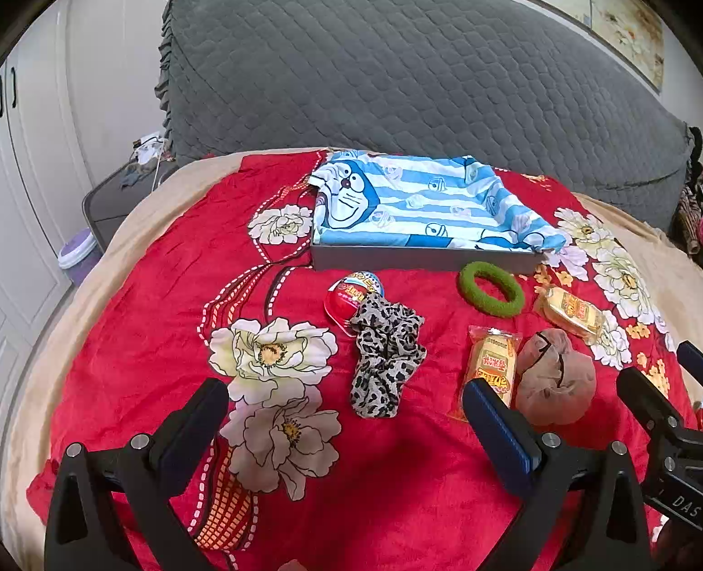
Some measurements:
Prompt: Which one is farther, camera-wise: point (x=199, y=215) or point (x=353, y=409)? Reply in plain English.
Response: Comparing point (x=353, y=409) and point (x=199, y=215), the more distant object is point (x=199, y=215).

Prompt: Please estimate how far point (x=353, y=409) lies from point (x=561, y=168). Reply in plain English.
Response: Taking depth into account, point (x=353, y=409) and point (x=561, y=168) are 901 millimeters apart.

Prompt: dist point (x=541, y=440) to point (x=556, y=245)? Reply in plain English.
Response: The segment joining point (x=541, y=440) and point (x=556, y=245) has a length of 323 millimeters.

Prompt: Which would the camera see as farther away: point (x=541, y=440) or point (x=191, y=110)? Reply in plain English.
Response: Of point (x=541, y=440) and point (x=191, y=110), the one with the larger depth is point (x=191, y=110).

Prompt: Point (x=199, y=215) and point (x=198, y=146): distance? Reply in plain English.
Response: The 3D distance between point (x=199, y=215) and point (x=198, y=146) comes to 433 millimeters.

